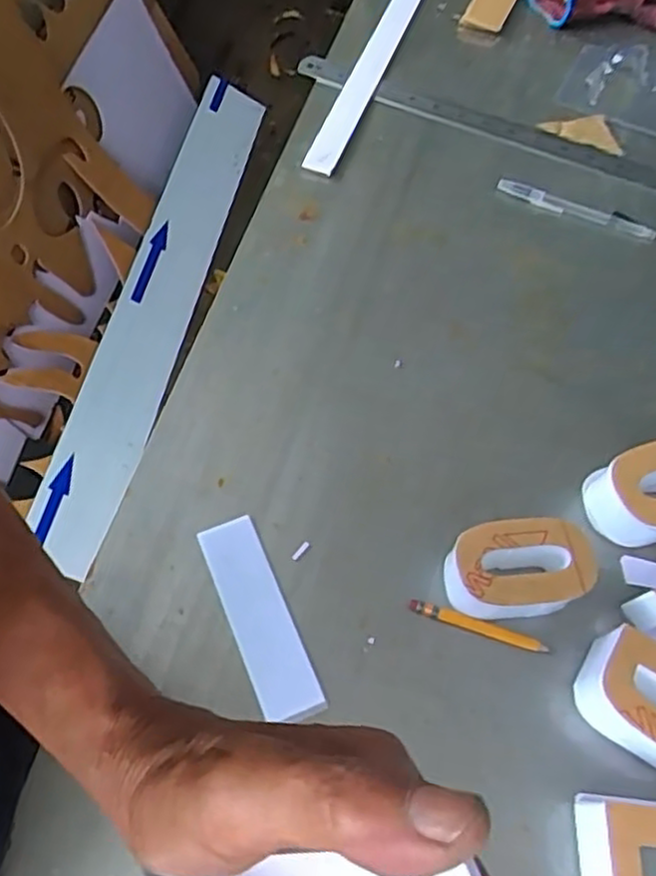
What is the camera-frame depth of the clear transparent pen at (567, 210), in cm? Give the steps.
Opposite edges: (496, 185), (655, 236)
Real size across the line of sight ≈ 14.7 cm
Size in the image = sqrt((655 - 496)^2 + (236 - 185)^2) = 167 px
Focal length ≈ 710 px
Depth = focal length * real size / size in the image = 710 * 14.7 / 167 = 62.5 cm
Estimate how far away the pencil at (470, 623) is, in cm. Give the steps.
Opposite edges: (409, 603), (548, 651)
Real size across the line of sight ≈ 9.5 cm
Size in the image = sqrt((548 - 409)^2 + (651 - 603)^2) = 147 px
Depth = focal length * real size / size in the image = 710 * 9.5 / 147 = 45.9 cm
